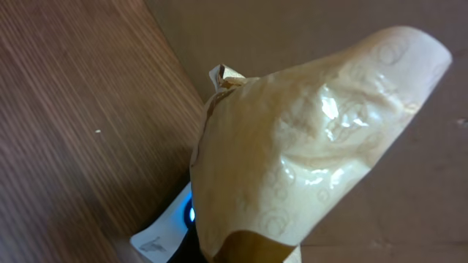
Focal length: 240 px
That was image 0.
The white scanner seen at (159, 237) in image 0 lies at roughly 0.176 meters from the camera.
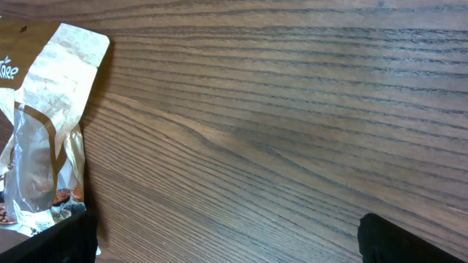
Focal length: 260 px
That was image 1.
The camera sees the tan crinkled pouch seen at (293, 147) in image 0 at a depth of 0.065 meters.
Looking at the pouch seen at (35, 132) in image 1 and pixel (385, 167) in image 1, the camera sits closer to pixel (385, 167) in image 1.
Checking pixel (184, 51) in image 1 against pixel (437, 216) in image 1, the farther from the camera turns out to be pixel (184, 51) in image 1.
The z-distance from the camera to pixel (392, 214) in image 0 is 0.220 meters.
